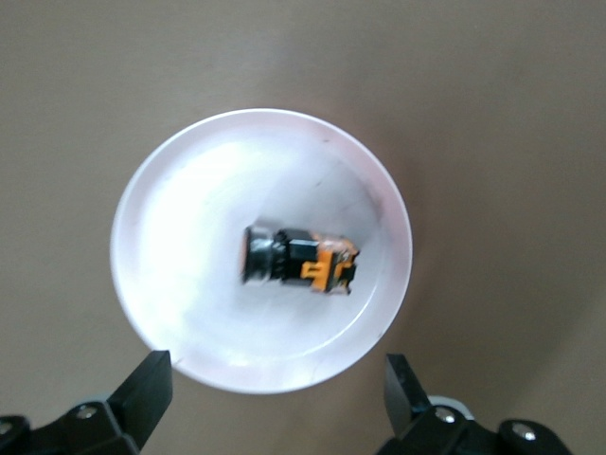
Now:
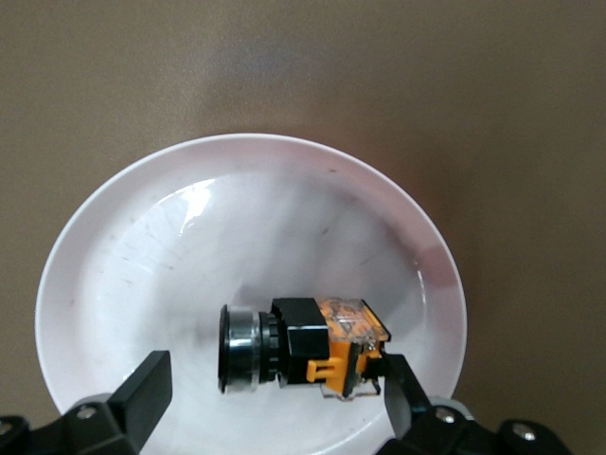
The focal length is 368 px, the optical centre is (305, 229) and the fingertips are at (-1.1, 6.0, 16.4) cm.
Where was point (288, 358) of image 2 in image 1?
[289, 261]
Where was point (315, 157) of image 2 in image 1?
[316, 130]
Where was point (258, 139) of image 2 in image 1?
[278, 114]
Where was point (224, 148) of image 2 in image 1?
[253, 119]
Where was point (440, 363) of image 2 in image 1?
[393, 285]
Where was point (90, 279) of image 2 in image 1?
[148, 207]
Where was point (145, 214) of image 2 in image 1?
[192, 162]
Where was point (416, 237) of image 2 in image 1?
[381, 193]
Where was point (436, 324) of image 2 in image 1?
[391, 257]
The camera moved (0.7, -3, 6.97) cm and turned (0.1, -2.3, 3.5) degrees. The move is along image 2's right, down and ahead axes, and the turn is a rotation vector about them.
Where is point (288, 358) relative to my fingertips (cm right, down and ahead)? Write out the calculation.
In image 1: (289, 261)
Lens distortion: small
Without the rotation = (289, 261) rotated by (-0.1, 2.3, -3.5) degrees = (306, 262)
Parallax in y = 262 − 358 = -96 px
Pixels from centre = 262 − 229 = 33 px
Depth = (focal length × move down − pixels from centre × move ahead) / parallax = (368 × (-3) − 33 × 6.97) / (-96) = (-1104 − 230.01) / (-96) = -1334.01 / (-96) = 13.9 cm
Right of the camera = (x − centre x) × depth / focal length = (288 − 305) × 13.9 / 368 = -0.6 cm
Down from the camera = (y − centre y) × depth / focal length = (358 − 229) × 13.9 / 368 = 4.9 cm
From the fingertips = (right, down, depth) − fingertips = (-0.6, 4.9, 13.9) − (-1.1, 6.0, 16.4) = (0.5, -1.1, -2.5) cm
Between the fingers? maybe
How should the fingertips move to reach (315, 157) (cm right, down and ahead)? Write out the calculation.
In image 1: (316, 130)
Lens distortion: small
Without the rotation = (316, 130) rotated by (-0.1, 2.3, -3.5) degrees = (325, 130)
Parallax in y = 130 − 157 = -27 px
Pixels from centre = 130 − 229 = -99 px
Depth = (focal length × move down − pixels from centre × move ahead) / parallax = (368 × (-3) − (-99) × 6.97) / (-27) = (-1104 − (-690.03)) / (-27) = -413.97 / (-27) = 15.3 cm
Right of the camera = (x − centre x) × depth / focal length = (315 − 305) × 15.3 / 368 = 0.4 cm
Down from the camera = (y − centre y) × depth / focal length = (157 − 229) × 15.3 / 368 = -3.0 cm
From the fingertips = (right, down, depth) − fingertips = (0.4, -3.0, 15.3) − (-1.1, 6.0, 16.4) = (1.5, -9.0, -1.1) cm
Between the fingers? no
